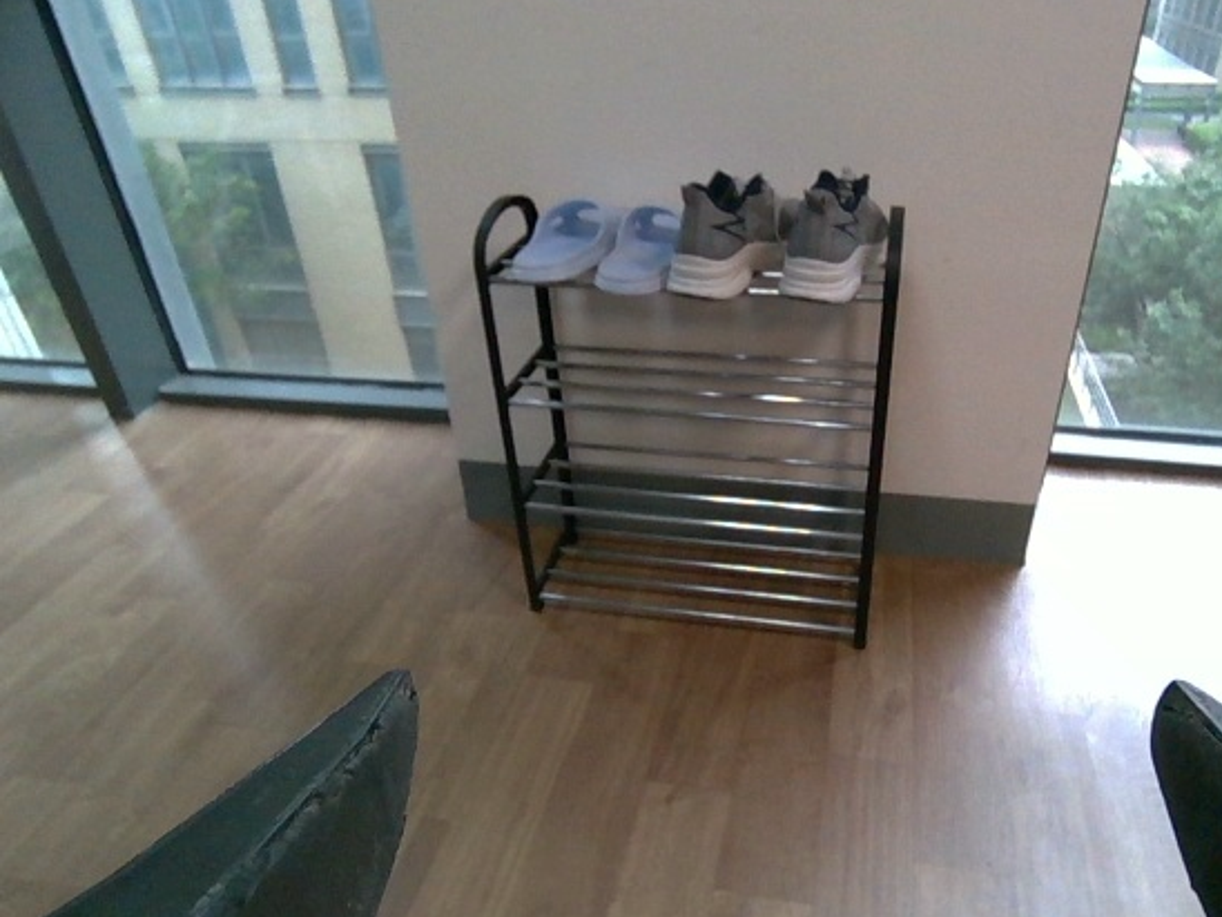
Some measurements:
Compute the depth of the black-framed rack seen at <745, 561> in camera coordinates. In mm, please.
1405mm

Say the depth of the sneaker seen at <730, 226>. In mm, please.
974mm

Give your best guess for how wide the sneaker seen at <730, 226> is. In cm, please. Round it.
12cm

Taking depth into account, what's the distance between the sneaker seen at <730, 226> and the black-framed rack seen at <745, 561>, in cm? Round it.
59cm

